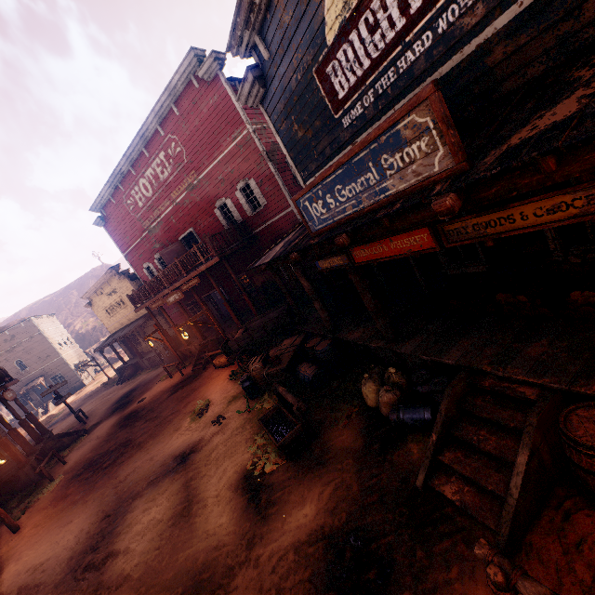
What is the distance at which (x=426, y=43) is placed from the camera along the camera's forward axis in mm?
4434

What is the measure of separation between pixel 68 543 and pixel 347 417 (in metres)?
8.54

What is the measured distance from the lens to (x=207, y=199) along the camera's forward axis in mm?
16781

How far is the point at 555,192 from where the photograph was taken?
2.54m

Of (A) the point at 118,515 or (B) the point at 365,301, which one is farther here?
(A) the point at 118,515

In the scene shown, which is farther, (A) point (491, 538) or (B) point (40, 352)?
(B) point (40, 352)

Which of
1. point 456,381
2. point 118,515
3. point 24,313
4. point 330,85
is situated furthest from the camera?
point 24,313

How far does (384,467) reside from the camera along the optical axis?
200 inches

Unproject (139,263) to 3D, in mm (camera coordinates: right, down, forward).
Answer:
(-12224, -2632, 23078)

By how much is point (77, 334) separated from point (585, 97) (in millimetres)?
78192

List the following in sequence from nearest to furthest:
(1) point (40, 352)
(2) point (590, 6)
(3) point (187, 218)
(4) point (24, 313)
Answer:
(2) point (590, 6) → (3) point (187, 218) → (1) point (40, 352) → (4) point (24, 313)

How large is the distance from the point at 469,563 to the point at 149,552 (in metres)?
6.20

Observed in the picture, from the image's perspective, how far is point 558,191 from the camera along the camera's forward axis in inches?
99.1

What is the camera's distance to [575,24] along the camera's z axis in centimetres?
322

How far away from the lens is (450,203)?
295 centimetres

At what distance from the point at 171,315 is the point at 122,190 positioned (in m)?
9.89

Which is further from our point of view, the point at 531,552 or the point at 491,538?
the point at 491,538

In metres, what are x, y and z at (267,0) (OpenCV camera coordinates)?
(-0.63, -6.19, 6.20)

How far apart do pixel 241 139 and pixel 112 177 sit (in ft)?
35.3

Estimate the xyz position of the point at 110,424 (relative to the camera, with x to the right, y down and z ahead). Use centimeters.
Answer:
(-1054, 714, 1673)

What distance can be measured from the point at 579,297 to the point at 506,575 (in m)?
3.63

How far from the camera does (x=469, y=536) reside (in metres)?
3.59

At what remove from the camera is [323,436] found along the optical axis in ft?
21.4
